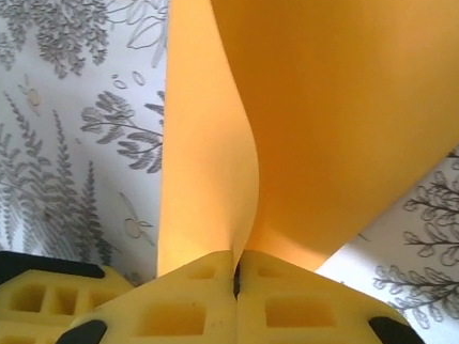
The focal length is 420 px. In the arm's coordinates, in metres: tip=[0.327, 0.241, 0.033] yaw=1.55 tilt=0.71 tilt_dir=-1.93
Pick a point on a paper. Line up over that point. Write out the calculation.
Paper: pixel (338, 26)
Going straight down, the gripper lands at: (274, 241)
Offset right in the image ≈ 0.015 m
Offset up in the image ≈ 0.053 m
Image right, in the arm's axes = (cos(yaw), sin(yaw)) = (cos(1.55), sin(1.55)) = (0.021, 1.000)
Image up, in the arm's axes = (-sin(yaw), cos(yaw)) = (-1.000, 0.021)
Move = offset right × image right + offset up × image up = 0.015 × (0.021, 1.000) + 0.053 × (-1.000, 0.021) = (-0.053, 0.016) m
Target = tip + move = (0.327, 0.241) + (-0.053, 0.016) = (0.274, 0.257) m
Distance to move = √((-0.053)² + 0.016²) = 0.055 m
Lined up to begin with (within 0.02 m)? 0.055 ≥ 0.02, so no
